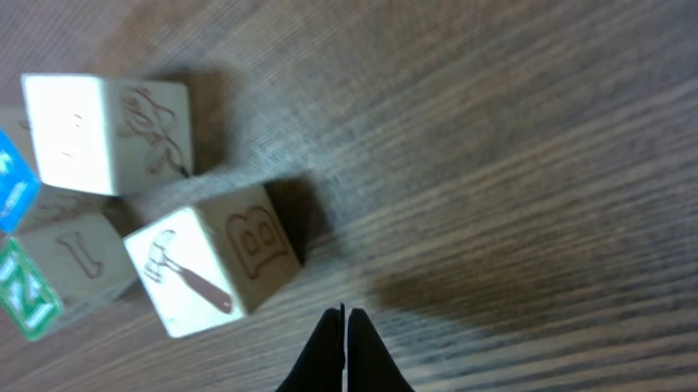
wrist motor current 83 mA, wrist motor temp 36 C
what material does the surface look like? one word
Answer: wood
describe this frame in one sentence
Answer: A few pale cubes marked with letters and pictures, including a B and a hammer, sit on a dark wood-grain surface at the left, with black gripper fingertips at the bottom edge.
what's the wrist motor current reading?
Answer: 83 mA
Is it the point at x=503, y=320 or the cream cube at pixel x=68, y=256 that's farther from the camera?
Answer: It would be the cream cube at pixel x=68, y=256.
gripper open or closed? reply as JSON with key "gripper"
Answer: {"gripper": "closed"}
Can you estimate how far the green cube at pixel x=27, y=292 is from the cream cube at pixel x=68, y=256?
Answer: Roughly 1.6 cm.
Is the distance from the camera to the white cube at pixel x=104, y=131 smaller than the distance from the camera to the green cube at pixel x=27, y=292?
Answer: Yes
